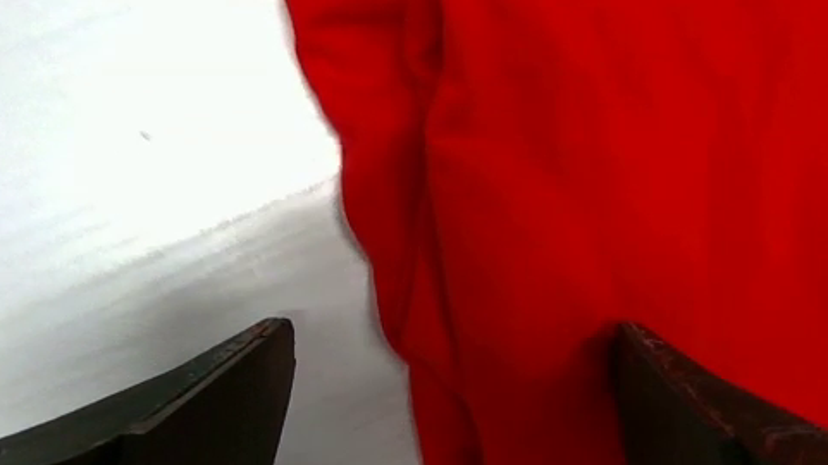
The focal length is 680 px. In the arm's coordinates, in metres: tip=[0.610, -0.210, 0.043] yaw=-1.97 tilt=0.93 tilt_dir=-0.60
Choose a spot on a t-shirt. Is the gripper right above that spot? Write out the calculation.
T-shirt: pixel (711, 100)
Where the gripper would land: (449, 337)
Error right in the picture ≈ 0.062 m
Error up in the picture ≈ 0.056 m
Picture right, in the arm's axes = (cos(yaw), sin(yaw)) = (cos(-1.97), sin(-1.97)) = (-0.389, -0.921)
Picture up, in the arm's axes = (-sin(yaw), cos(yaw)) = (0.921, -0.389)
Move = error right × picture right + error up × picture up = 0.062 × (-0.389, -0.921) + 0.056 × (0.921, -0.389) = (0.027, -0.079) m
Target = tip + move = (0.610, -0.210) + (0.027, -0.079) = (0.637, -0.289) m
Length of the move = √(0.027² + (-0.079)²) = 0.083 m
Lined up (within 0.02 m)? 0.083 ≥ 0.02, so no
